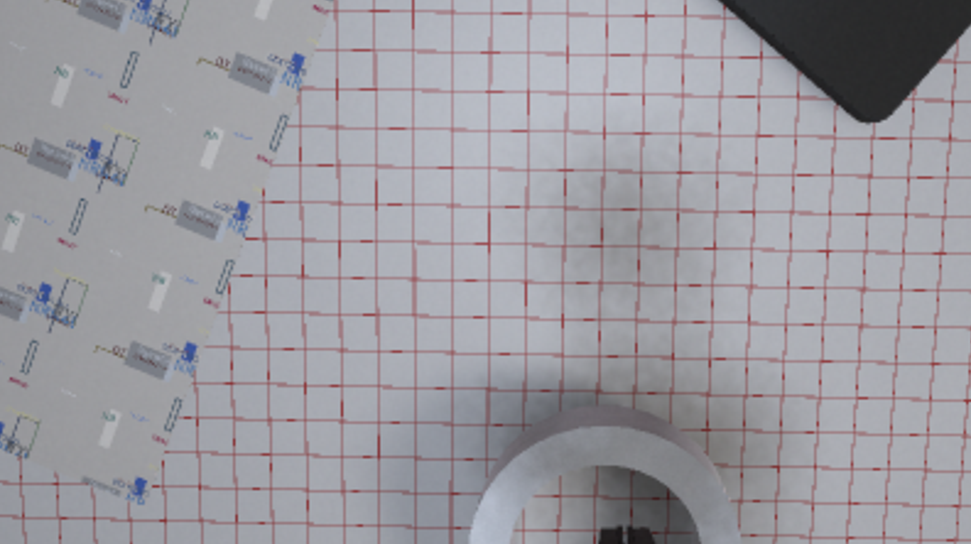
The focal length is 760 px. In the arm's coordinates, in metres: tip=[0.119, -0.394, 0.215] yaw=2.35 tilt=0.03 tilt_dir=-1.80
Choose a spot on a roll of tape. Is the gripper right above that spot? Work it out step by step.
Roll of tape: at (579, 444)
Going straight down, the gripper lands at: (605, 351)
Error right in the image: about -0.010 m
Error up in the image: about -0.030 m
Image right, in the arm's axes = (cos(yaw), sin(yaw)) = (cos(2.35), sin(2.35)) = (-0.703, 0.711)
Image up, in the arm's axes = (-sin(yaw), cos(yaw)) = (-0.711, -0.703)
Move = error right * image right + error up * image up = -0.010 * (-0.703, 0.711) + (-0.030) * (-0.711, -0.703) = (0.028, 0.014) m
Target = tip + move = (0.119, -0.394) + (0.028, 0.014) = (0.147, -0.380) m
Length of the move = sqrt(0.028^2 + 0.014^2) = 0.031 m
Lined up (within 0.02 m)? 0.031 >= 0.02, so no
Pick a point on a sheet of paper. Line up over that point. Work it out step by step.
Sheet of paper: at (123, 77)
Going straight down, the gripper lands at: (605, 351)
Error right in the image: about -0.191 m
Error up in the image: about 0.113 m
Image right, in the arm's axes = (cos(yaw), sin(yaw)) = (cos(2.35), sin(2.35)) = (-0.703, 0.711)
Image up, in the arm's axes = (-sin(yaw), cos(yaw)) = (-0.711, -0.703)
Move = error right * image right + error up * image up = -0.191 * (-0.703, 0.711) + 0.113 * (-0.711, -0.703) = (0.054, -0.215) m
Target = tip + move = (0.119, -0.394) + (0.054, -0.215) = (0.173, -0.609) m
Length of the move = sqrt(0.054^2 + (-0.215)^2) = 0.222 m
Lined up to begin with (within 0.02 m)? 0.222 >= 0.02, so no
